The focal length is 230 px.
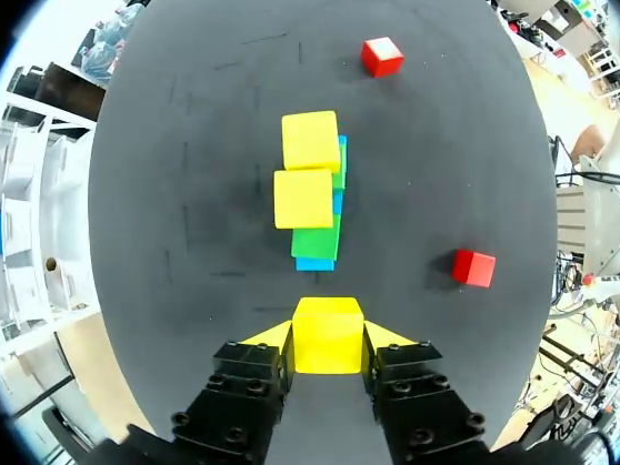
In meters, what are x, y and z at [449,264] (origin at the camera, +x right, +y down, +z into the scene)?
(0.136, 0.032, 0.199)

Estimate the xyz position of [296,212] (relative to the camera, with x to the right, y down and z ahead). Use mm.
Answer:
(-7, -10, 122)

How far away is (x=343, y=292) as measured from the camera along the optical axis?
21.0cm

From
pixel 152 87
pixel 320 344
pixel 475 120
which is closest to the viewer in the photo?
pixel 320 344

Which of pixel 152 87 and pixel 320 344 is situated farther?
pixel 152 87

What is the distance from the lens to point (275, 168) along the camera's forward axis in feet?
0.693

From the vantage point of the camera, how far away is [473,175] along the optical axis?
192 mm

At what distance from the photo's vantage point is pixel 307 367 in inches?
3.82

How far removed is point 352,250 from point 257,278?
0.307 ft

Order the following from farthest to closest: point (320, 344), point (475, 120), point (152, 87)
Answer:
1. point (152, 87)
2. point (475, 120)
3. point (320, 344)

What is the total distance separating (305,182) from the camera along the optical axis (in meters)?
0.121

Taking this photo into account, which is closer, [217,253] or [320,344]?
[320,344]

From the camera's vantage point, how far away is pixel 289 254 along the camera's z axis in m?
0.213

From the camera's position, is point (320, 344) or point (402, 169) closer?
point (320, 344)

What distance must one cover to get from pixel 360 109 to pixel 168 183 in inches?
8.55

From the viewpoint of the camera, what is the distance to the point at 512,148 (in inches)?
7.24

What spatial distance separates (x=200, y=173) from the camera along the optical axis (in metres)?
0.219

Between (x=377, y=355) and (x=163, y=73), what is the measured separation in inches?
14.96

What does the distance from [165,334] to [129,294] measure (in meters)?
0.074

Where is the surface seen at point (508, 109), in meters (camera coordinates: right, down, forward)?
(0.242, -0.157, 0.181)

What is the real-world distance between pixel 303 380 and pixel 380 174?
22.6 centimetres

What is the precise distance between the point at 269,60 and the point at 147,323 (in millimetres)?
351

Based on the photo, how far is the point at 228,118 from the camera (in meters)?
0.214
